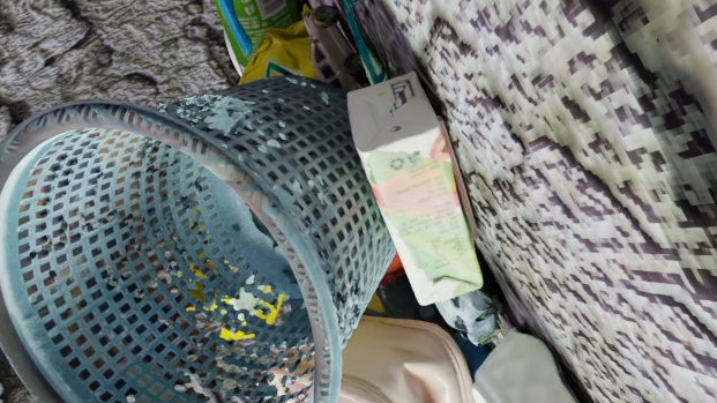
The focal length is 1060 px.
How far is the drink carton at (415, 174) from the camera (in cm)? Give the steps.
Edge pixels: (377, 83), (453, 298)
Physical size ≈ 12.1 cm
Size in pixels = √((453 − 377)² + (298 − 83)²) = 228 px
Depth = focal length × physical size / size in pixels = 1060 × 12.1 / 228 = 56.3 cm
